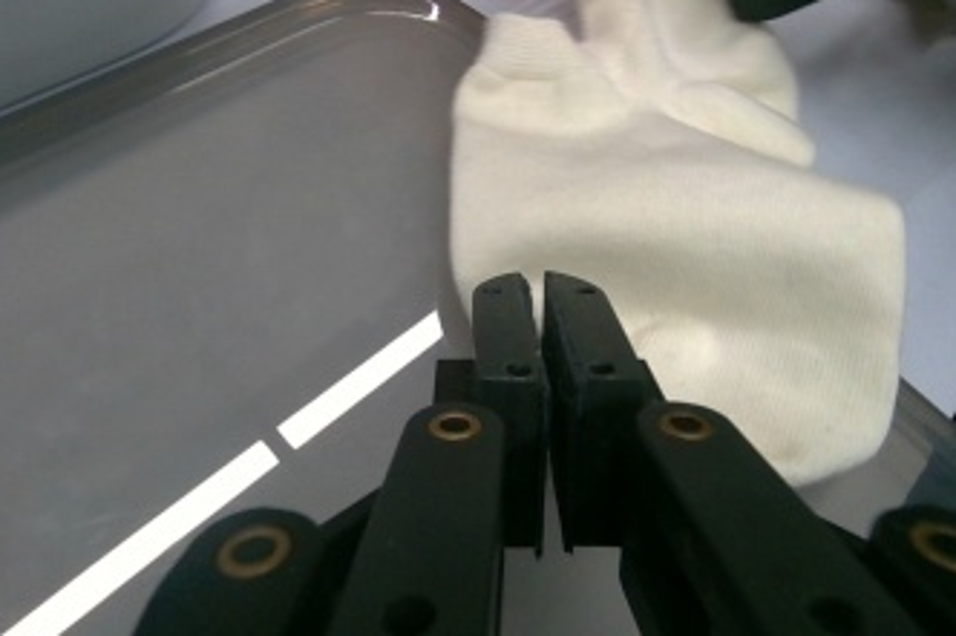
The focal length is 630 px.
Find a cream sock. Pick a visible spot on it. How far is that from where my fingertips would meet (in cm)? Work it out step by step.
Where the fingertips would meet: pixel (526, 326), depth ≈ 11.2 cm
Cream sock: pixel (678, 220), depth ≈ 10.5 cm
Forward = object depth - fingertip depth = 10.5 - 11.2 = -0.7 cm
Right of the fingertips ≈ 2.5 cm
Down from the fingertips ≈ -1.8 cm
Distance = √(forward² + right² + down²) = √((-0.7)² + 2.5² + (-1.8)²) = 3.2 cm
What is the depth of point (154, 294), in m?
0.117
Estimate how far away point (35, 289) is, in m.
0.114
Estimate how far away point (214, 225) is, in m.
0.125
